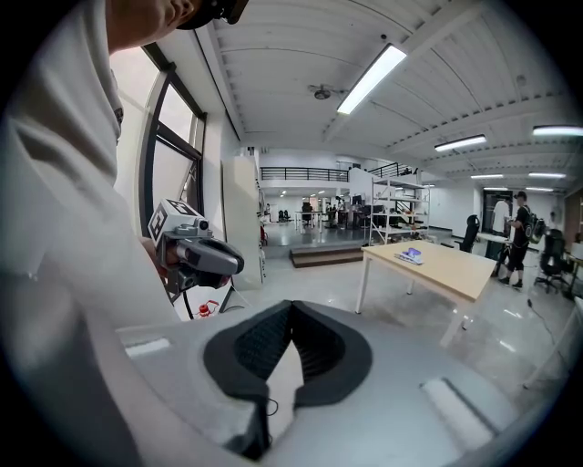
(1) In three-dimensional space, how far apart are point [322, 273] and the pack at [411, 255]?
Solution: about 1.81m
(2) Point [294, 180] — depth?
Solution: about 5.40m
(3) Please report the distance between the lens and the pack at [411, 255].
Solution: about 0.88m
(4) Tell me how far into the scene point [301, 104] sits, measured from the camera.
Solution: about 1.85m
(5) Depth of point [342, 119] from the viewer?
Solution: about 2.05m
